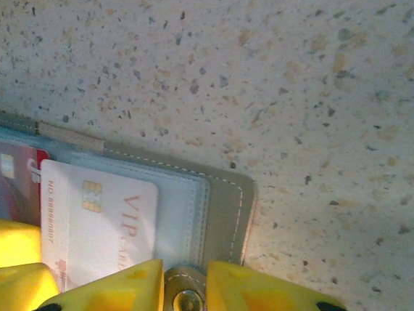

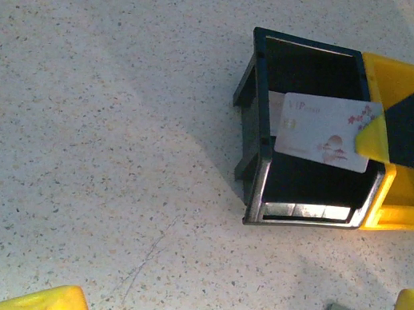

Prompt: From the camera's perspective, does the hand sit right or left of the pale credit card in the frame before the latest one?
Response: right

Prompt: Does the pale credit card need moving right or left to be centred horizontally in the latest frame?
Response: left

